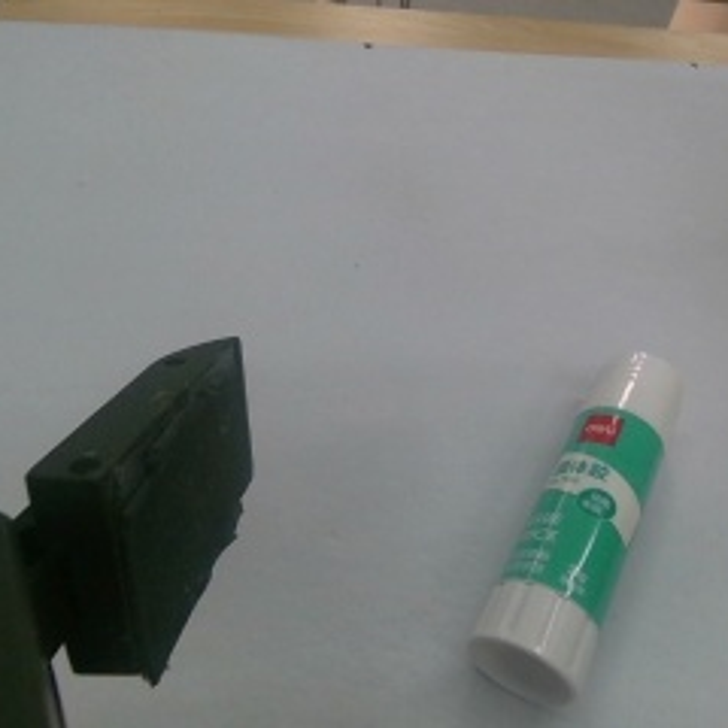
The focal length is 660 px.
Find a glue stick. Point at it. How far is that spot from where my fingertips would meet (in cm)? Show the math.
Where the fingertips would meet: at (499, 401), depth ≈ 11.2 cm
Glue stick: at (532, 644), depth ≈ 13.1 cm
Forward = object depth - fingertip depth = 13.1 - 11.2 = 1.9 cm
Right of the fingertips ≈ 0.8 cm
Down from the fingertips ≈ 5.0 cm
Straight-line distance = √(forward² + right² + down²) = √(1.9² + 0.8² + 5.0²) = 5.4 cm
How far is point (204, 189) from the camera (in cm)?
24.8
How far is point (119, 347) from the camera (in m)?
0.194
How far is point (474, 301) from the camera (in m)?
0.231
